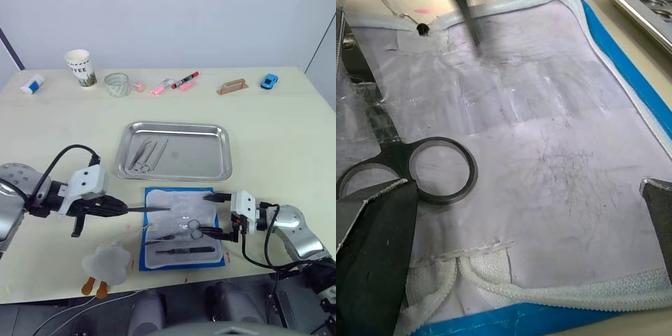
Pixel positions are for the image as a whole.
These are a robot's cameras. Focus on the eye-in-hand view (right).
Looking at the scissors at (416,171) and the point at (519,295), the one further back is the scissors at (416,171).
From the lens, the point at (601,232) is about nine centimetres away.
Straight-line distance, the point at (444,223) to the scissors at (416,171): two centimetres.
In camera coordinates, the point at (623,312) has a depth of eight centimetres.
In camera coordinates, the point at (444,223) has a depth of nine centimetres.
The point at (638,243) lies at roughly nine centimetres from the camera.
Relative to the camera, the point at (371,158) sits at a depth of eleven centimetres.
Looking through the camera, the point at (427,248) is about nine centimetres away.
